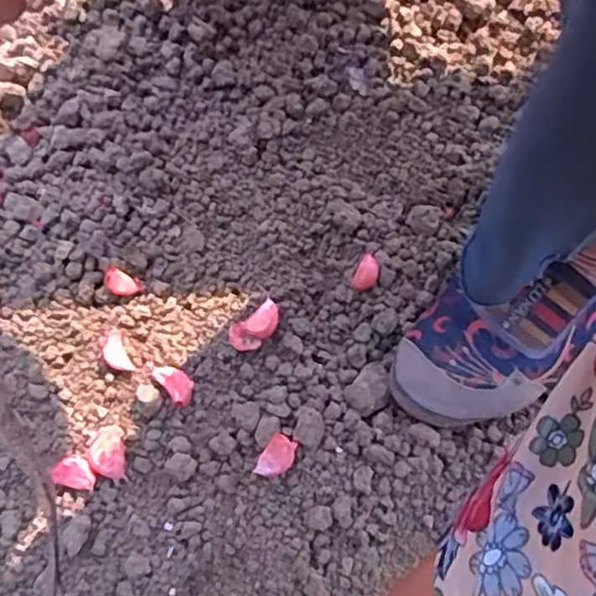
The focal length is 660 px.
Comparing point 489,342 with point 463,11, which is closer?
point 489,342

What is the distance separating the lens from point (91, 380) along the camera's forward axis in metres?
0.473

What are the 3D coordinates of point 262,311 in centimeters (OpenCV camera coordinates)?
(-2.5, 1.0, 47.9)

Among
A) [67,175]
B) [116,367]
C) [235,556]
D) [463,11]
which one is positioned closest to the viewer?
[235,556]

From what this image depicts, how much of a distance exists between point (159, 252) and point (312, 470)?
0.672 feet

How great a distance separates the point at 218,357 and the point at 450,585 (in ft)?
0.874

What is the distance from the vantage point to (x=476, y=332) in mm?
445

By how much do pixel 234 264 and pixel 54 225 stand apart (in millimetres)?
141

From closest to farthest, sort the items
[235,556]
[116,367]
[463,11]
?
[235,556], [116,367], [463,11]

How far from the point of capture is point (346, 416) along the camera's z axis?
0.453 meters

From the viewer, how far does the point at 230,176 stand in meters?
0.549

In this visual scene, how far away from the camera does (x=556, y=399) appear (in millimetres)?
223

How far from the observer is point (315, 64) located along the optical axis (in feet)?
1.930

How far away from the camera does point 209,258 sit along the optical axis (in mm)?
516

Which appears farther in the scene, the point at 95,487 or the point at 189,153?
the point at 189,153

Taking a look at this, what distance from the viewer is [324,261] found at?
518 mm

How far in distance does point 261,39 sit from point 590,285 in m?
0.353

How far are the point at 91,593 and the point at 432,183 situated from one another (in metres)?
0.393

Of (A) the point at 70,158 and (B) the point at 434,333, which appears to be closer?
(B) the point at 434,333

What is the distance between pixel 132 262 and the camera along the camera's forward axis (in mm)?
511

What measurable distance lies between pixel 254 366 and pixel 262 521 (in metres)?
0.109

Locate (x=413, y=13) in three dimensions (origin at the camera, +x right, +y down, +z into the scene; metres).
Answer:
(0.103, -0.252, 0.609)

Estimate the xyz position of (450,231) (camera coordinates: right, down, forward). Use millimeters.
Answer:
(121, -52, 531)
